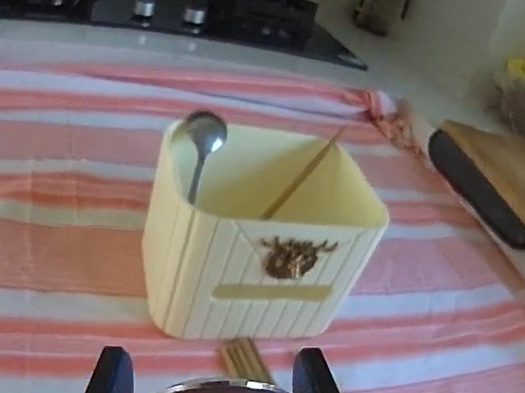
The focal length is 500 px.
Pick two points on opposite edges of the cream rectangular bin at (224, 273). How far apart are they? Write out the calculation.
True span ~ 17.6 cm
Edge pixels: (252, 336), (278, 130)
Apparent span = sqrt((278 - 252)**2 + (336 - 130)**2) = 208 px
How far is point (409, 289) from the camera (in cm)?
49.1
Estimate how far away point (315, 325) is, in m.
0.403
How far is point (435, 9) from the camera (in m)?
1.009
